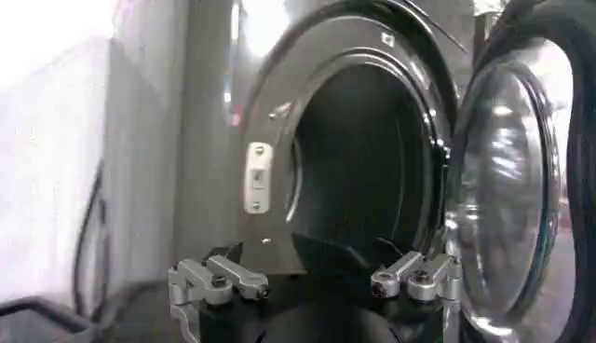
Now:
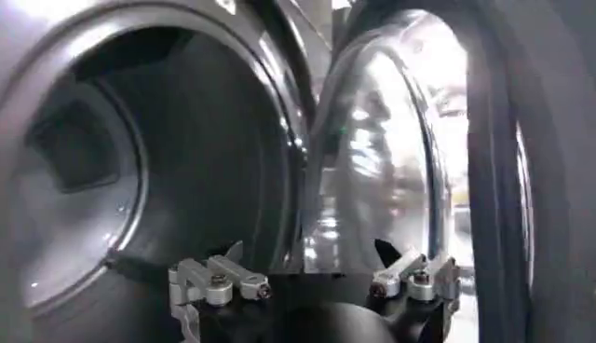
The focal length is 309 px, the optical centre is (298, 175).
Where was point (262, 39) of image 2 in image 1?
[412, 60]
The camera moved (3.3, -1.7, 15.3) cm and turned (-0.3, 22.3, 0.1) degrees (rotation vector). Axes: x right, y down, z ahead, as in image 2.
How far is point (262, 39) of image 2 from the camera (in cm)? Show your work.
Match in image 1: (412, 60)
Lens distortion: small
Without the rotation = (412, 60) rotated by (0.3, -22.3, -0.1) degrees = (287, 65)
Disparity in y = 65 - 39 = 26 px
Pixels from centre = 65 - 175 = -110 px
Depth = (focal length * move down - pixels from centre * move ahead) / disparity = (309 * (-1.7) - (-110) * 15.3) / 26 = (-525.3 - (-1683)) / 26 = 1157.7 / 26 = 44.5 cm
